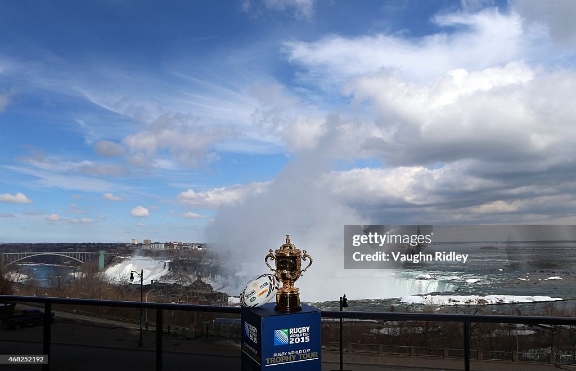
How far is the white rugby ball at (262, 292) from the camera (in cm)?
222.5
